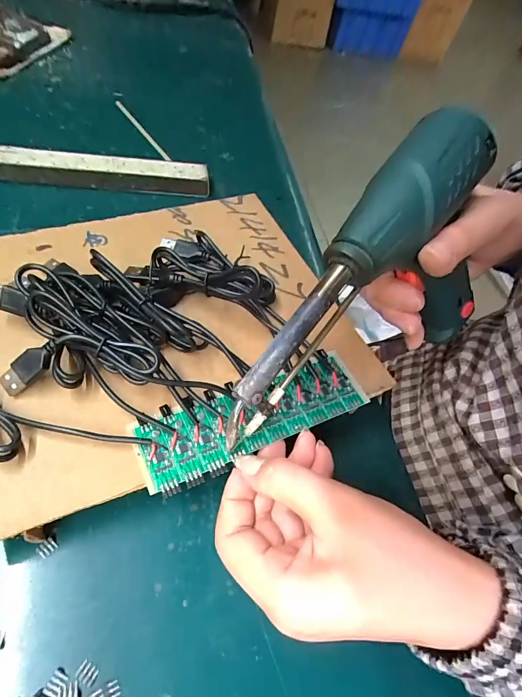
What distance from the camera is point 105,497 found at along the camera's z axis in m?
0.16

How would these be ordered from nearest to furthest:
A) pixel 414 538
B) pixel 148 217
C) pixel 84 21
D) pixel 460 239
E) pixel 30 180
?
pixel 414 538
pixel 460 239
pixel 148 217
pixel 30 180
pixel 84 21

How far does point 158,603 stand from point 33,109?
0.51 metres

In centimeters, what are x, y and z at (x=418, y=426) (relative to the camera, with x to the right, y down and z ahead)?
(13.2, 7.1, 31.2)

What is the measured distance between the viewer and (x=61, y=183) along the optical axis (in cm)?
34.3

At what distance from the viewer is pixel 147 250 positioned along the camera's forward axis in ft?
0.89

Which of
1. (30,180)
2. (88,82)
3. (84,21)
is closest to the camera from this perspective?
(30,180)

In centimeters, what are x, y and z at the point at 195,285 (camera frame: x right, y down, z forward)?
(-4.3, -3.7, 22.6)

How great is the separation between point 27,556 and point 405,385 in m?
0.33

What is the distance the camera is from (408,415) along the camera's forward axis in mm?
324

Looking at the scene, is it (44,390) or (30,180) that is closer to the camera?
(44,390)

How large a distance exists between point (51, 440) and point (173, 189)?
0.925 ft

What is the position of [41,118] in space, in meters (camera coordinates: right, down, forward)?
(-0.247, -0.249, 0.402)

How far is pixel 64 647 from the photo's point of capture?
14.5 centimetres

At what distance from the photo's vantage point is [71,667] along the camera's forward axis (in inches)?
5.56

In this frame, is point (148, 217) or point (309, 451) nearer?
point (309, 451)

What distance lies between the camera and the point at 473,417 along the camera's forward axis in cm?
26.9

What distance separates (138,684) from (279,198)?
412 mm

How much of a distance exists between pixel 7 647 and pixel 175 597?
0.271ft

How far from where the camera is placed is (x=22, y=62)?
1.495 feet

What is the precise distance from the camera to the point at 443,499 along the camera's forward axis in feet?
0.92

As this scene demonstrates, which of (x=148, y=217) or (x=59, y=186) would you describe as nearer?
(x=148, y=217)
